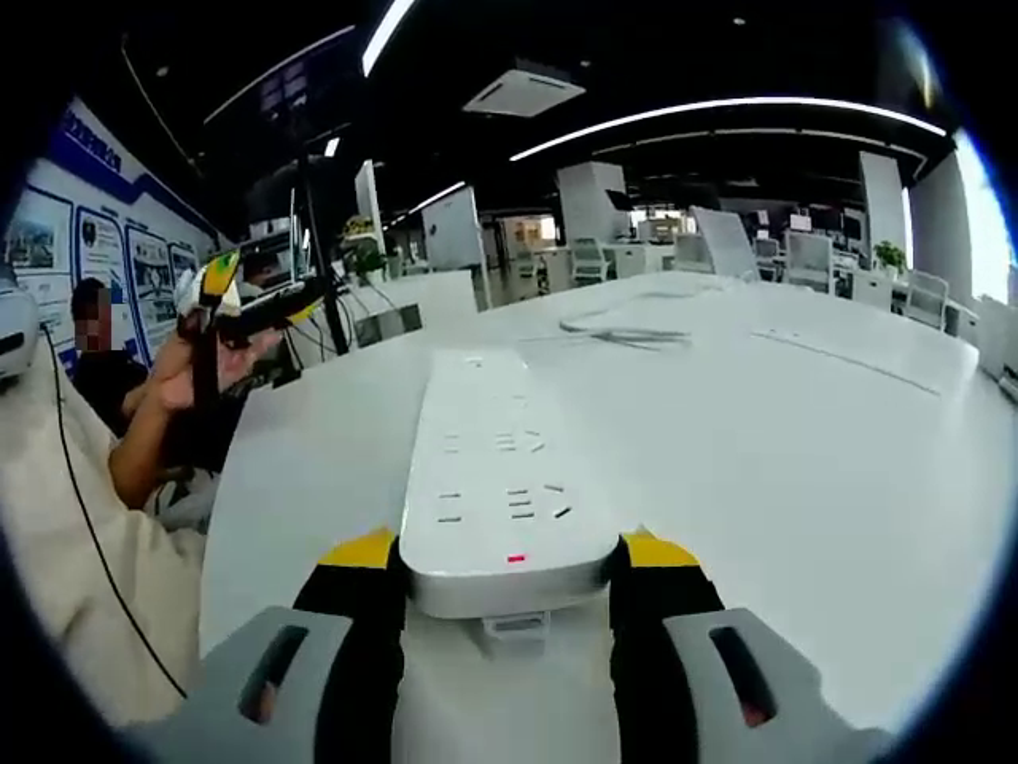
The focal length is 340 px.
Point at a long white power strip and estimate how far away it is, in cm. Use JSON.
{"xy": [506, 534], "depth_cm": 9.5}
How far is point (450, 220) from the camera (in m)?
2.404
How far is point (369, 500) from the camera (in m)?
0.173
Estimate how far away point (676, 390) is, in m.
0.250
